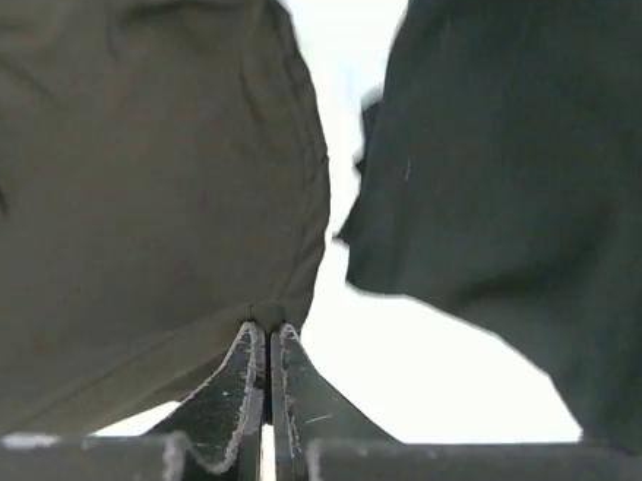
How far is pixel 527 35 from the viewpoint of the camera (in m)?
0.206

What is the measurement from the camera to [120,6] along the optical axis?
14.13 inches

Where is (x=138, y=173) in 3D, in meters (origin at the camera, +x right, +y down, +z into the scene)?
(-0.127, -0.047, 0.392)

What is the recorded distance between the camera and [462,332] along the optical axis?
38.0 cm

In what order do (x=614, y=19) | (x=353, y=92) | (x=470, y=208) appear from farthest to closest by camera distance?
1. (x=353, y=92)
2. (x=470, y=208)
3. (x=614, y=19)

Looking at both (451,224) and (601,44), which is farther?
(451,224)

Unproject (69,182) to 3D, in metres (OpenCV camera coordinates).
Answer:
(-0.184, -0.043, 0.406)

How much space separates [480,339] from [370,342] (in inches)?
2.86

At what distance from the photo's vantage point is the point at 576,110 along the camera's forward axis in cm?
20.6

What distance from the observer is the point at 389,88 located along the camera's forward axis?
251 mm

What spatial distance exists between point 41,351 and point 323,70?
31.1 centimetres

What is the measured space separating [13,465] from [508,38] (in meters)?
0.214

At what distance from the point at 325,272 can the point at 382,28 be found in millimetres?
156

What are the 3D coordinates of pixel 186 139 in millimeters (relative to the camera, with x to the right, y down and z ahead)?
(-90, -67, 378)

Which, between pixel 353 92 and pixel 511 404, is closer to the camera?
pixel 353 92

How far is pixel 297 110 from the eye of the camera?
1.166 feet

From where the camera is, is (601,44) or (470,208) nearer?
(601,44)

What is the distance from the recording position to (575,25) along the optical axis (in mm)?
200

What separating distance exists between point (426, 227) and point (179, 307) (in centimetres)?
21.8

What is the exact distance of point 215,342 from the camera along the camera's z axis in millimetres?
396

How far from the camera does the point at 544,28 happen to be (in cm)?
20.3

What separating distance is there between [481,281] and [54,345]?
342 millimetres

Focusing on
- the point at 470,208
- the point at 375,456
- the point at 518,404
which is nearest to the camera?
the point at 375,456
